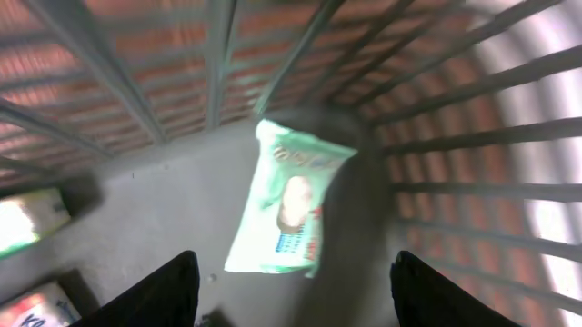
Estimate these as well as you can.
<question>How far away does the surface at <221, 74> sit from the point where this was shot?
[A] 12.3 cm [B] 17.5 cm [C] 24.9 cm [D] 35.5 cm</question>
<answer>[A] 12.3 cm</answer>
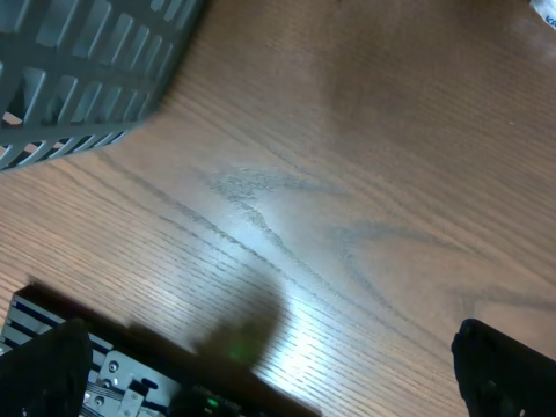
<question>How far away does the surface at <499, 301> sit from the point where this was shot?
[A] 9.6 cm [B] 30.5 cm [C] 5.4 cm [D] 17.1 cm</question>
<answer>[B] 30.5 cm</answer>
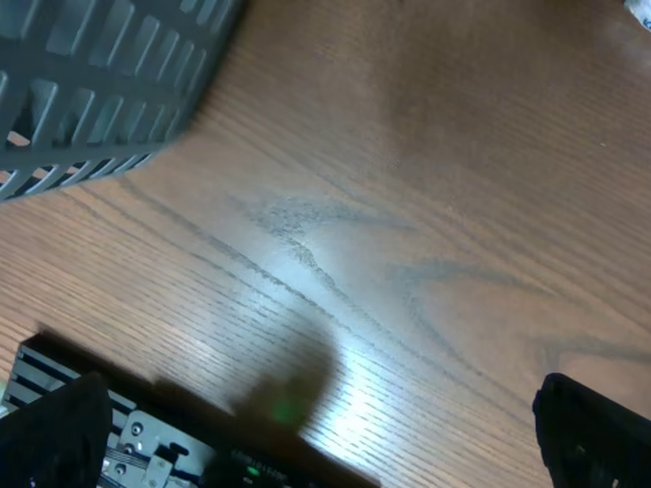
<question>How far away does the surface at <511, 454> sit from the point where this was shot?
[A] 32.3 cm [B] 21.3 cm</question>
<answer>[A] 32.3 cm</answer>
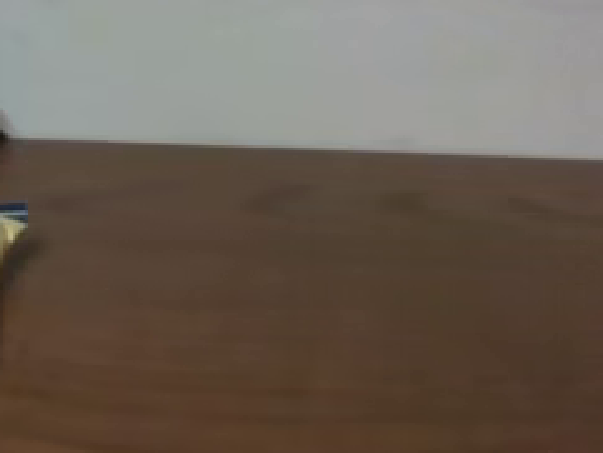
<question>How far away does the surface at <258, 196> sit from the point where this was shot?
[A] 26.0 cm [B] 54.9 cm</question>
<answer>[B] 54.9 cm</answer>
